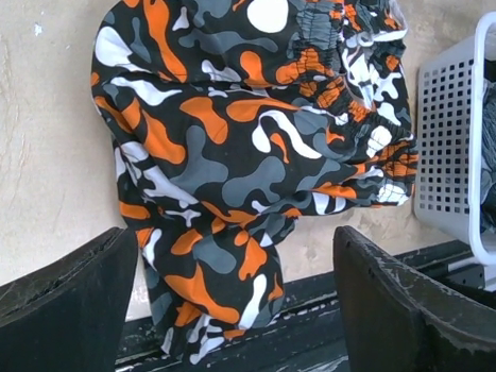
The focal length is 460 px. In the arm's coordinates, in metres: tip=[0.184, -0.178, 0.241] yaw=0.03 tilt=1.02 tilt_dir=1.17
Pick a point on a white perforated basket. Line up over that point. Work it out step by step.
White perforated basket: pixel (451, 85)
Going straight down, the gripper lands at: (71, 207)
Offset right in the image ≈ 0.378 m
Offset up in the image ≈ 0.127 m
Image right, in the arm's axes = (cos(yaw), sin(yaw)) = (cos(0.03), sin(0.03)) = (1.000, 0.030)
Image up, in the arm's axes = (-sin(yaw), cos(yaw)) = (-0.030, 1.000)
Move = offset right · image right + offset up · image up = 0.378 · (1.000, 0.030) + 0.127 · (-0.030, 1.000) = (0.374, 0.138) m
Target = tip + move = (0.184, -0.178) + (0.374, 0.138) = (0.558, -0.040) m
Distance to move = √(0.374² + 0.138²) = 0.399 m
Lined up to begin with (within 0.02 m)? 0.399 ≥ 0.02, so no
